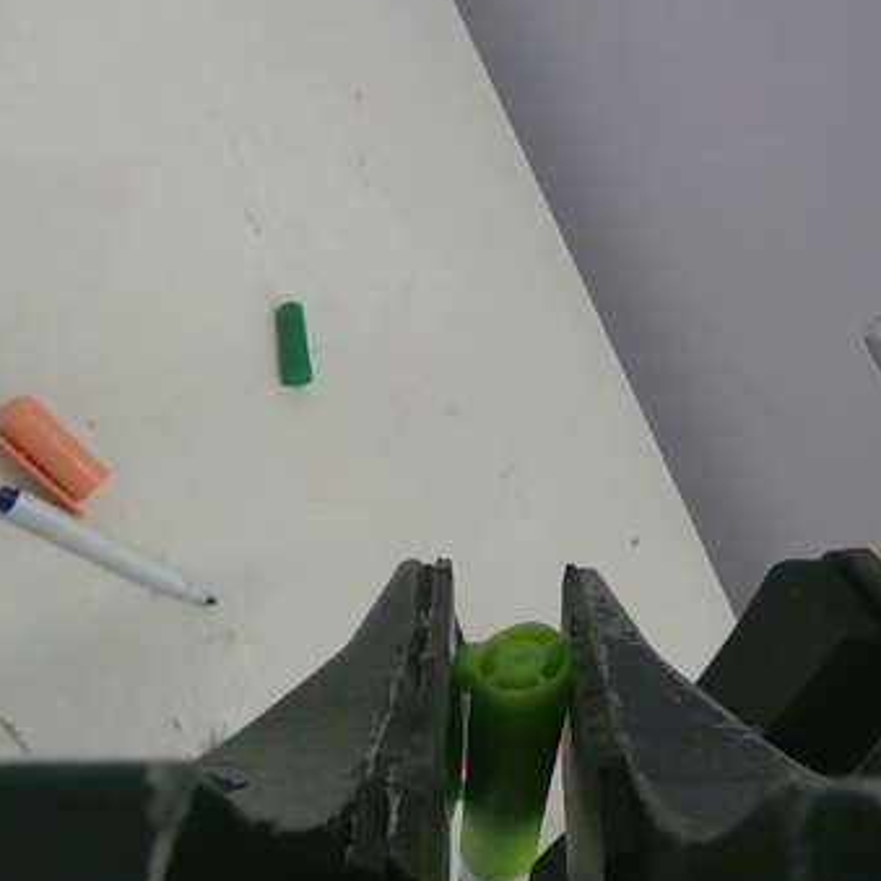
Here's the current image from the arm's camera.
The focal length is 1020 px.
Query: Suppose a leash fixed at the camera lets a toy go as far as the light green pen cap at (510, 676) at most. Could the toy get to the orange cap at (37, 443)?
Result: No
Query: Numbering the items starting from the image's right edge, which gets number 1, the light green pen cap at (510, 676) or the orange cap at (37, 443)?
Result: The light green pen cap
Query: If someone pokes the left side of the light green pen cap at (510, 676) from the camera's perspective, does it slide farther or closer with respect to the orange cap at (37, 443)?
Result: Farther
